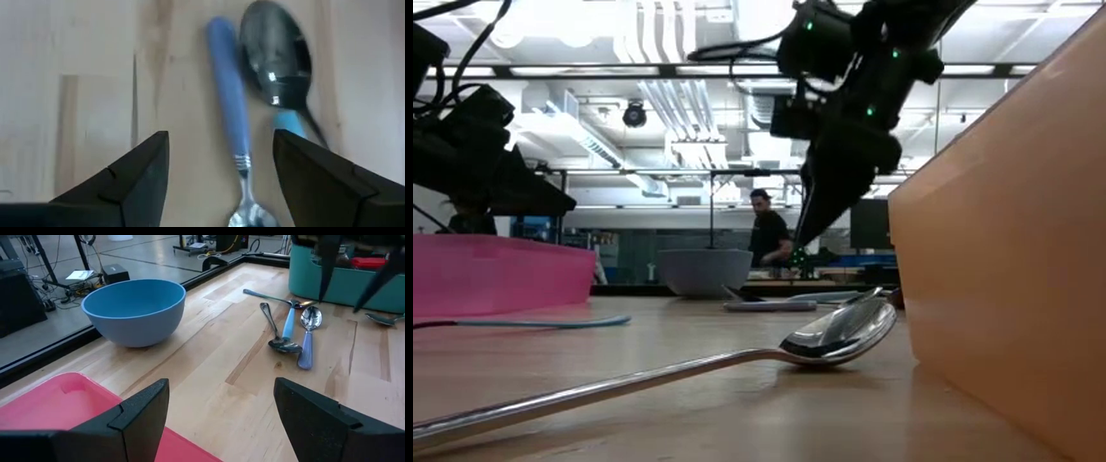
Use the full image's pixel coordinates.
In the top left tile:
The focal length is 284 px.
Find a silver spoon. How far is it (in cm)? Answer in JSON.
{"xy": [276, 66], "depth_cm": 17.0}
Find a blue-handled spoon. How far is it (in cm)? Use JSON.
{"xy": [228, 126], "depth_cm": 17.4}
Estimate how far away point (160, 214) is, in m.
0.090
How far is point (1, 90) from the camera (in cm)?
16.5
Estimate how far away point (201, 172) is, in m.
0.171
